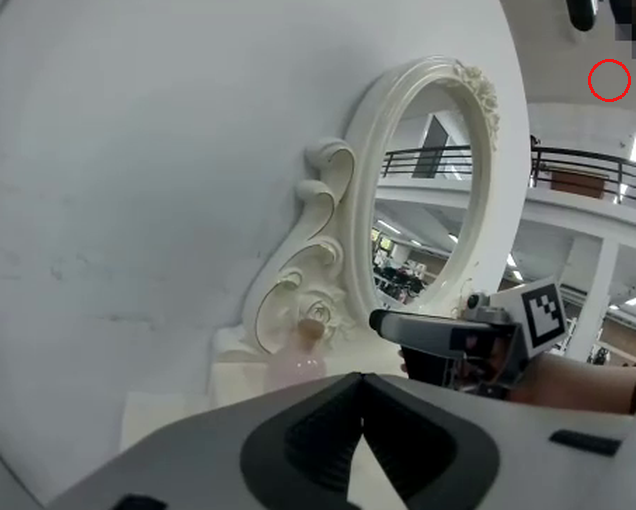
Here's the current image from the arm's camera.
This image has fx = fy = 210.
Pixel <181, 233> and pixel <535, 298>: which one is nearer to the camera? pixel <535, 298>
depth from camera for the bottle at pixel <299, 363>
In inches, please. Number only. 9.8
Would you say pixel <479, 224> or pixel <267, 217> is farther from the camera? pixel <479, 224>
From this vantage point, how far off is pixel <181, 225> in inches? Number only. 9.5
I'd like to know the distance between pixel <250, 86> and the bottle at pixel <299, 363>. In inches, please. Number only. 14.0
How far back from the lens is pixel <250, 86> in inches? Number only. 9.2
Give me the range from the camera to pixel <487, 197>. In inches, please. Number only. 20.3
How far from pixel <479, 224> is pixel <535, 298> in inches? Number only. 20.8
